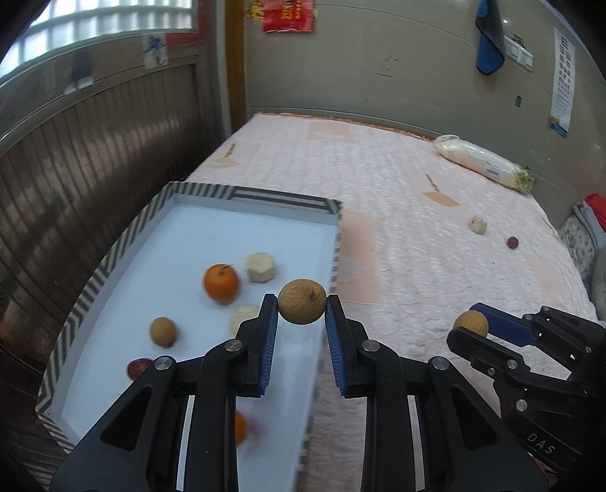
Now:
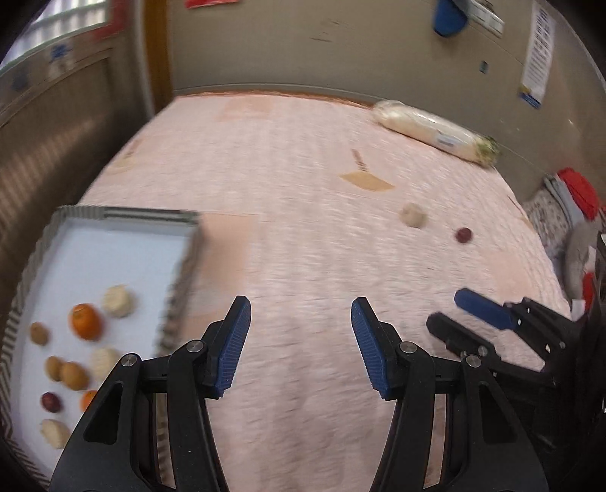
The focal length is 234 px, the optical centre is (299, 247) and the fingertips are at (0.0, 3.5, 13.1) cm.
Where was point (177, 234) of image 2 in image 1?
[315, 219]
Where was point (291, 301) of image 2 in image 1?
[411, 274]
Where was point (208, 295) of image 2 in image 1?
[348, 267]
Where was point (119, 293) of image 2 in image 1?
[266, 259]
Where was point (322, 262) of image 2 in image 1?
[425, 250]
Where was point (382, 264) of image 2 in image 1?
[462, 256]
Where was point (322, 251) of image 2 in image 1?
[423, 243]
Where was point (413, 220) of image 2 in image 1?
[478, 228]
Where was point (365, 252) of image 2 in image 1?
[451, 247]
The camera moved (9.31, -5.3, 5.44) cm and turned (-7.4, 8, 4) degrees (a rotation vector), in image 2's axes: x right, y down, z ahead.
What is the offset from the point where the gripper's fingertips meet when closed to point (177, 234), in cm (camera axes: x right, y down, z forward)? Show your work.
Same point in image 1: (315, 219)
Lens distortion: too large to triangulate
Estimated depth ≈ 20.7 cm
Right of the camera ≈ -12.1 cm
Down from the camera ≈ -1.3 cm
Offset = (right, down, depth) - fingertips = (-12.1, -1.3, 20.7) - (0.0, 3.5, 13.1) = (-12.1, -4.8, 7.6) cm
Would the fingertips close on that exact spot? no
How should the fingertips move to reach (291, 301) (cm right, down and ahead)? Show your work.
Same point in image 1: (411, 274)
Lens distortion: too large to triangulate
Estimated depth ≈ 18.9 cm
Right of the camera = (x - centre x) · depth / focal length = (291 - 299) · 18.9 / 234 = -0.6 cm
Down from the camera = (y - centre y) · depth / focal length = (301 - 247) · 18.9 / 234 = 4.4 cm
Offset = (right, down, depth) - fingertips = (-0.6, 4.4, 18.9) - (0.0, 3.5, 13.1) = (-0.6, 0.9, 5.8) cm
Would the fingertips close on that exact spot? no
